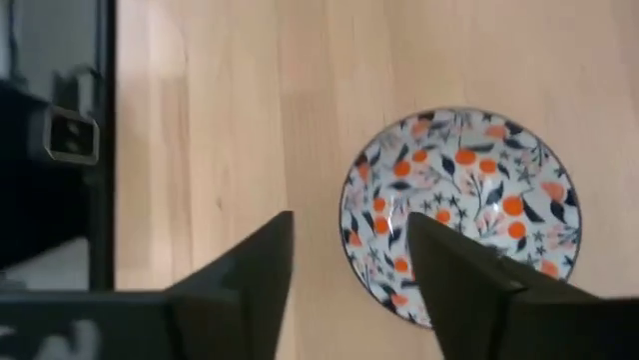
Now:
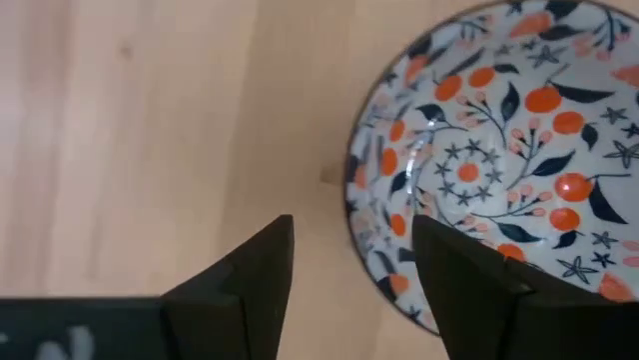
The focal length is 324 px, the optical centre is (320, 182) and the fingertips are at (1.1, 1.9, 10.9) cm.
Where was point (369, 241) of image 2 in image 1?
[370, 276]
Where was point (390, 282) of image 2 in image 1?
[392, 300]
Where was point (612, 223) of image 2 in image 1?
[539, 223]
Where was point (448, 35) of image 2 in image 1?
[375, 148]
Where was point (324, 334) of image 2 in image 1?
out of view
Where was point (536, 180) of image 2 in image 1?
[490, 208]
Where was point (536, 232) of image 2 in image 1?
[503, 244]
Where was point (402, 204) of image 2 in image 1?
[402, 249]
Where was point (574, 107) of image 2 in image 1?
[484, 156]
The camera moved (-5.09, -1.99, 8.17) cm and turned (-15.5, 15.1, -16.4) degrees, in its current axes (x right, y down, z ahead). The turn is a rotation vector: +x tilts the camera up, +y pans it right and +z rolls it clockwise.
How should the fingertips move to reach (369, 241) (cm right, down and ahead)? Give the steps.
In image 1: (370, 276)
Lens distortion: small
Corrected for the turn = (370, 276) rotated by (15.5, -15.1, 16.4) degrees = (269, 184)
Parallax in x = 269 − 369 = -100 px
Pixels from centre = 269 − 320 = -51 px
Depth = (focal length × move right − pixels from centre × move ahead) / parallax = (324 × (-5.09) − (-51) × 8.17) / (-100) = (-1649.16 − (-416.67)) / (-100) = -1232.49 / (-100) = 12.3 cm
Right of the camera = (x − centre x) × depth / focal length = (369 − 320) × 12.3 / 324 = 1.9 cm
Down from the camera = (y − centre y) × depth / focal length = (241 − 182) × 12.3 / 324 = 2.2 cm
From the fingertips = (right, down, depth) − fingertips = (1.9, 2.2, 12.3) − (1.1, 1.9, 10.9) = (0.8, 0.3, 1.4) cm
Between the fingers? maybe
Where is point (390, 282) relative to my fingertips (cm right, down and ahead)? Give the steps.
In image 1: (392, 300)
Lens distortion: small
Corrected for the turn = (392, 300) rotated by (15.5, -15.1, 16.4) degrees = (283, 210)
Parallax in x = 283 − 390 = -107 px
Pixels from centre = 283 − 320 = -37 px
Depth = (focal length × move right − pixels from centre × move ahead) / parallax = (324 × (-5.09) − (-37) × 8.17) / (-107) = (-1649.16 − (-302.29)) / (-107) = -1346.87 / (-107) = 12.6 cm
Right of the camera = (x − centre x) × depth / focal length = (390 − 320) × 12.6 / 324 = 2.7 cm
Down from the camera = (y − centre y) × depth / focal length = (282 − 182) × 12.6 / 324 = 3.9 cm
From the fingertips = (right, down, depth) − fingertips = (2.7, 3.9, 12.6) − (1.1, 1.9, 10.9) = (1.6, 2.0, 1.7) cm
Between the fingers? no
